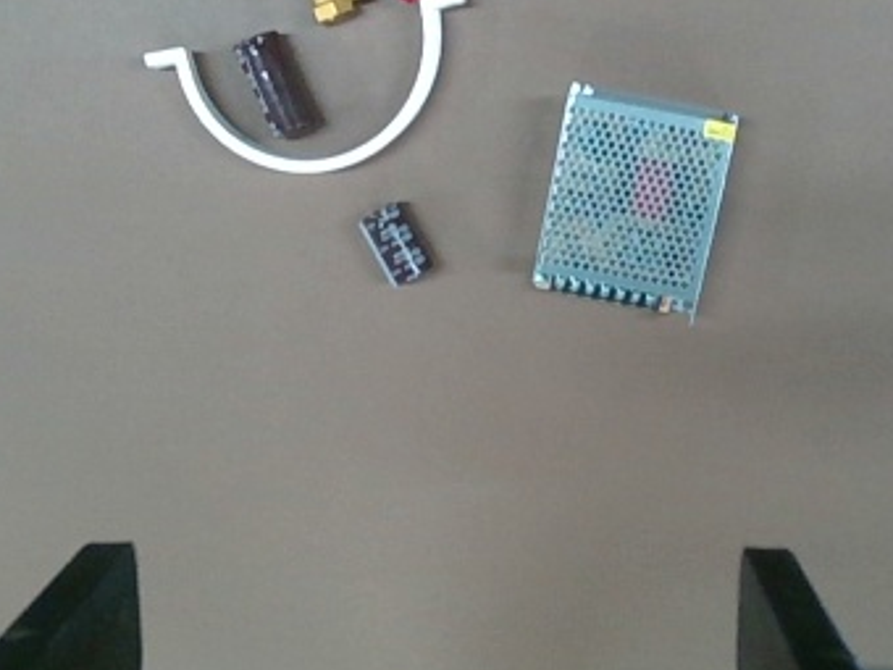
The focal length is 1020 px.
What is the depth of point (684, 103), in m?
0.636
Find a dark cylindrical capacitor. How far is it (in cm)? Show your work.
Position in the image: (263, 56)
Edge pixels: (254, 35), (301, 135)
Apparent size = sqrt((301 - 254)^2 + (135 - 35)^2) = 110 px
Physical size ≈ 6.6 cm
Depth = focal length * physical size / apparent size = 1020 * 6.6 / 110 = 61.2 cm
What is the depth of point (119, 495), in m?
0.685
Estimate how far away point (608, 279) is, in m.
0.627
